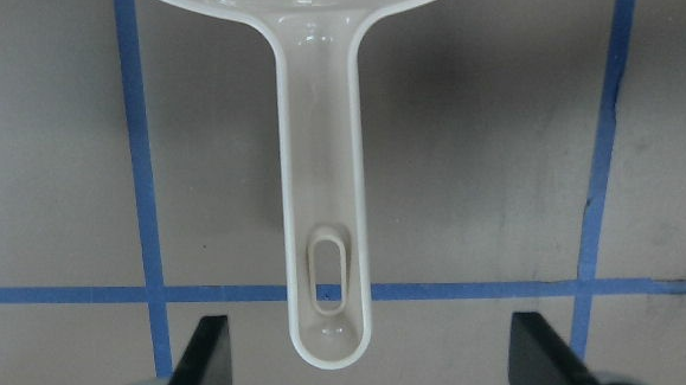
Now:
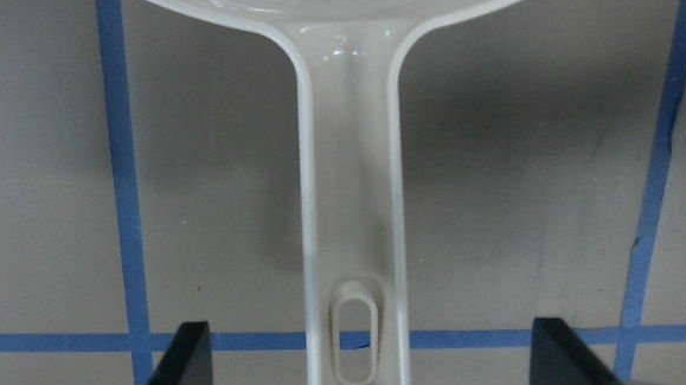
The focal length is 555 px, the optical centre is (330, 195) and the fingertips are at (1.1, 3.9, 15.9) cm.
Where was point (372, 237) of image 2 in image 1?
[341, 190]
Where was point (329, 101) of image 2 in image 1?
[302, 79]
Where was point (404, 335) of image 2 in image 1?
[366, 268]
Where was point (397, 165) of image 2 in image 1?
[357, 127]
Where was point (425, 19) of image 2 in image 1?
[379, 7]
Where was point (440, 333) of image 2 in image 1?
[415, 286]
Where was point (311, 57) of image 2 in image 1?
[286, 42]
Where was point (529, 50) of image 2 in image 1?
[484, 32]
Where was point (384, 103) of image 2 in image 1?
[346, 80]
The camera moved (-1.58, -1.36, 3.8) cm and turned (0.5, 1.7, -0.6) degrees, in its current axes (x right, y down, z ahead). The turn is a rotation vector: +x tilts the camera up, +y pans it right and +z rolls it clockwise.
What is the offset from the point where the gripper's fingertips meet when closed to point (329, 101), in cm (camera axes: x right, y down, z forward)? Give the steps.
Match in image 1: (302, 79)
Lens distortion: small
Corrected for the turn = (302, 79) rotated by (-0.5, -1.7, 0.6) degrees = (287, 83)
Shift in x = 287 − 329 = -42 px
Pixels from centre = 287 − 330 = -43 px
Depth = (focal length × move right − pixels from centre × move ahead) / shift = (555 × (-1.58) − (-43) × 3.8) / (-42) = (-876.9 − (-163.4)) / (-42) = -713.5 / (-42) = 17.0 cm
Right of the camera = (x − centre x) × depth / focal length = (329 − 330) × 17.0 / 555 = 0.0 cm
Down from the camera = (y − centre y) × depth / focal length = (101 − 195) × 17.0 / 555 = -2.9 cm
Offset = (right, down, depth) − fingertips = (0.0, -2.9, 17.0) − (1.1, 3.9, 15.9) = (-1.1, -6.8, 1.1) cm
Between the fingers? no
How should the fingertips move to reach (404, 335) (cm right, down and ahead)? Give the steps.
Match in image 1: (366, 268)
Lens distortion: small
Corrected for the turn = (366, 268) rotated by (-0.5, -1.7, 0.6) degrees = (349, 273)
Shift in y = 273 − 335 = -62 px
Pixels from centre = 273 − 195 = 78 px
Depth = (focal length × move down − pixels from centre × move ahead) / shift = (555 × (-1.36) − 78 × 3.8) / (-62) = (-754.8 − 296.4) / (-62) = -1051.2 / (-62) = 17.0 cm
Right of the camera = (x − centre x) × depth / focal length = (404 − 330) × 17.0 / 555 = 2.3 cm
Down from the camera = (y − centre y) × depth / focal length = (335 − 195) × 17.0 / 555 = 4.3 cm
Offset = (right, down, depth) − fingertips = (2.3, 4.3, 17.0) − (1.1, 3.9, 15.9) = (1.2, 0.4, 1.1) cm
Between the fingers? maybe
